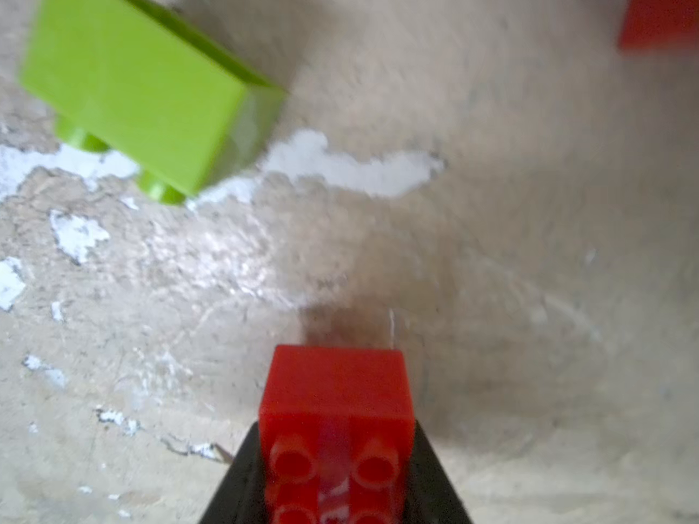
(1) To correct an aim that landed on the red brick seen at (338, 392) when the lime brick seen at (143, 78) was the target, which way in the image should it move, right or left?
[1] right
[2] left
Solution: 2
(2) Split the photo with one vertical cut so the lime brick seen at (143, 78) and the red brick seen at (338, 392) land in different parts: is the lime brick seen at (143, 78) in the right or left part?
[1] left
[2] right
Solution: 1
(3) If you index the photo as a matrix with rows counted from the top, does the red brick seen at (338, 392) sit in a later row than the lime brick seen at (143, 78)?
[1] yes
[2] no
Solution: 1
